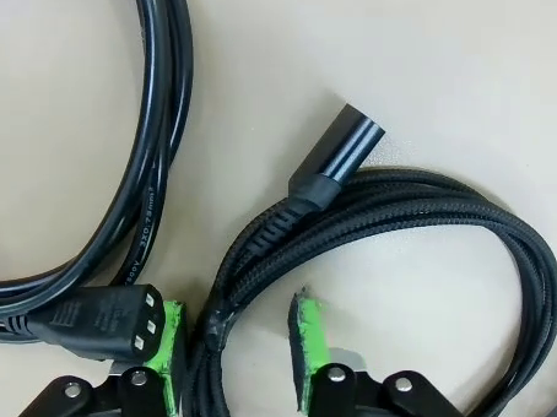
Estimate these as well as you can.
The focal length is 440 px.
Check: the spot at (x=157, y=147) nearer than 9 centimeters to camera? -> no
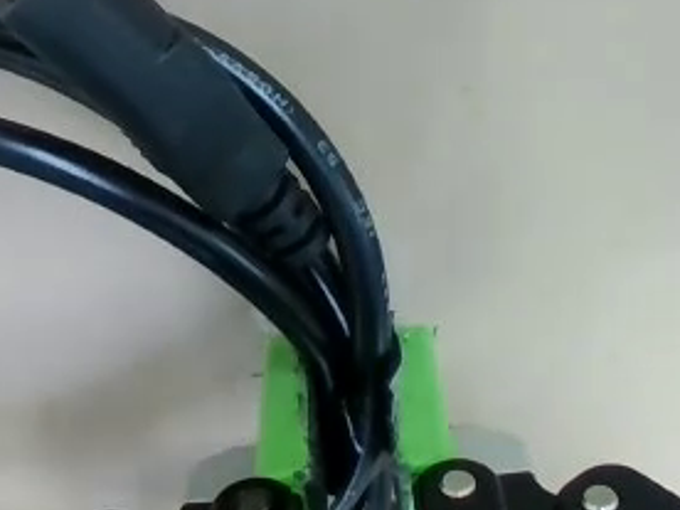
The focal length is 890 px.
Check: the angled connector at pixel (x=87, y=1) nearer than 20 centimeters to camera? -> yes
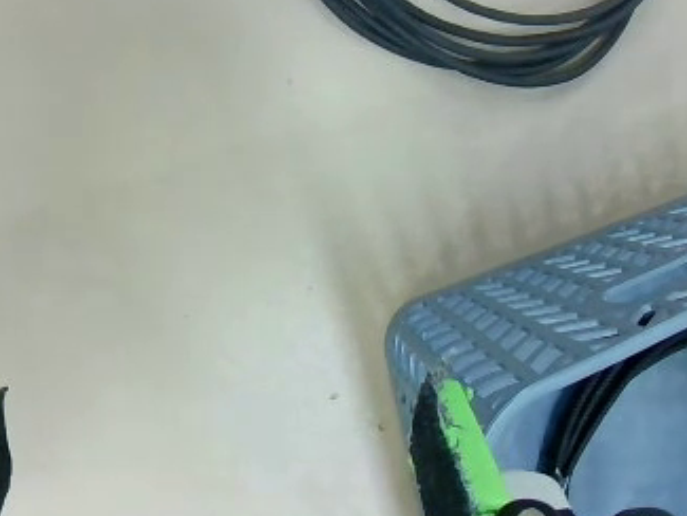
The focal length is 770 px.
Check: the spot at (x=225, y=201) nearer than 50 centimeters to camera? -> yes
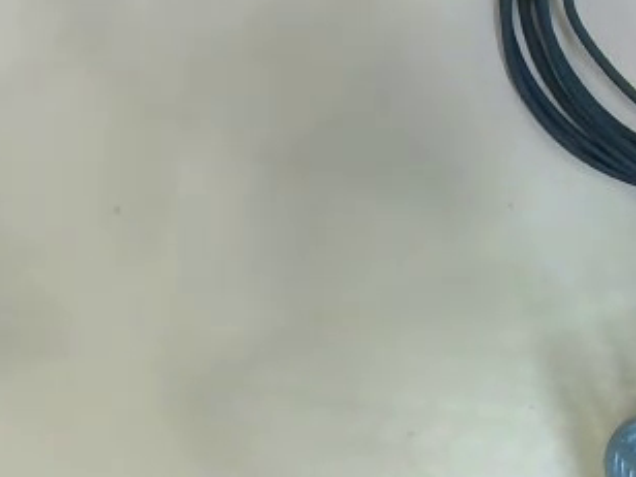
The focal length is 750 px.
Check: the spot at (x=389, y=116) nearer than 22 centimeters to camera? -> no
